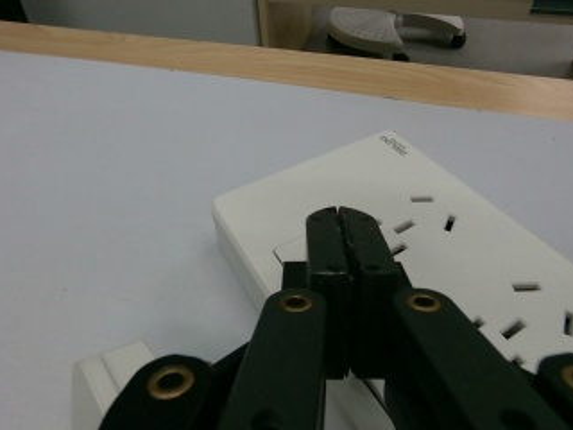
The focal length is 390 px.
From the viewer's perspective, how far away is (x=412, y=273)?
115 millimetres

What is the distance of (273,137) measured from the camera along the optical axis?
211 millimetres

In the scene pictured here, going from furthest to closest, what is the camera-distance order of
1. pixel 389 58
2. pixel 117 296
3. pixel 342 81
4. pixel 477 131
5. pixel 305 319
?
1. pixel 389 58
2. pixel 342 81
3. pixel 477 131
4. pixel 117 296
5. pixel 305 319

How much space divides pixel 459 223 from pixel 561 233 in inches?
2.38

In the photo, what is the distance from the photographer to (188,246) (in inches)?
6.31

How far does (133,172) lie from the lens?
195 millimetres

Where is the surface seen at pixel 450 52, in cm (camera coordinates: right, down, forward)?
(71.7, -71.0, 166.5)

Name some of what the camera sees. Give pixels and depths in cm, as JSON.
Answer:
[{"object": "white power strip", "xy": [462, 260], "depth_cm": 11.8}]

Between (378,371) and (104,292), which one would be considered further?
(104,292)

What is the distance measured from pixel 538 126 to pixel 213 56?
25.2cm

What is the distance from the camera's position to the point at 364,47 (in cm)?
157.5

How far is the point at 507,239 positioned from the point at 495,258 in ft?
0.034

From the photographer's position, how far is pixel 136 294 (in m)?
0.145

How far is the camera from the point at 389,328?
6.8 cm

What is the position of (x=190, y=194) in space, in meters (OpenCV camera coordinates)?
(-0.044, -0.010, 0.182)

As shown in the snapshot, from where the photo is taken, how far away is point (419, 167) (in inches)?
5.91

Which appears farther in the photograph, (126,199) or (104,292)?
(126,199)

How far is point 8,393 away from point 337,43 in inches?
71.13
